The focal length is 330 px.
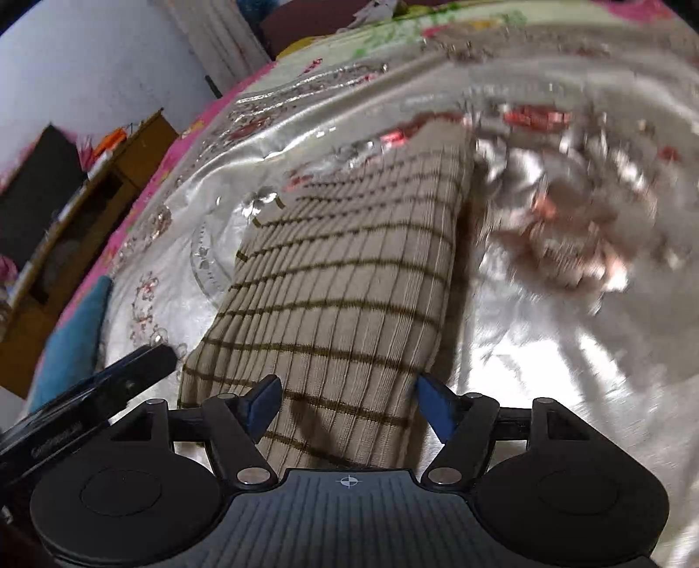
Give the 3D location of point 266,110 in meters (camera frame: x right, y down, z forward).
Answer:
(-0.195, -0.441, 0.637)

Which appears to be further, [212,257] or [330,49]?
[330,49]

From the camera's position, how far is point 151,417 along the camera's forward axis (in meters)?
0.07

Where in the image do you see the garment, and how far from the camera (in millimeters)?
(350, 271), 186 millimeters

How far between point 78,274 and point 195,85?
162.1 centimetres

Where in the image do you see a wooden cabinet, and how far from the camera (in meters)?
(88, 210), 0.962 meters

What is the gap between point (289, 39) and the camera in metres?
1.53

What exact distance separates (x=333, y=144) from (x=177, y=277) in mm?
256

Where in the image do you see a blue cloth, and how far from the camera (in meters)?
(74, 332), 0.406 meters

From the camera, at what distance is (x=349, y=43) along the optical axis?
2.441ft

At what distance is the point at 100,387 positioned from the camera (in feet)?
0.43

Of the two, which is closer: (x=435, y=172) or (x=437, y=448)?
(x=437, y=448)

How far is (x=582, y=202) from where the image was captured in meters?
0.19

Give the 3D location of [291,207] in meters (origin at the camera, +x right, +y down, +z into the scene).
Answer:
(-0.051, -0.081, 0.267)

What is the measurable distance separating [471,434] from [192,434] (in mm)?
73

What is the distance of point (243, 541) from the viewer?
3.8cm

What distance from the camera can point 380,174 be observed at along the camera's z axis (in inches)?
9.31

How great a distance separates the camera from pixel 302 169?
37.7cm

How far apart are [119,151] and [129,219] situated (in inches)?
25.21

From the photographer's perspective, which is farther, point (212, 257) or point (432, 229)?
point (212, 257)
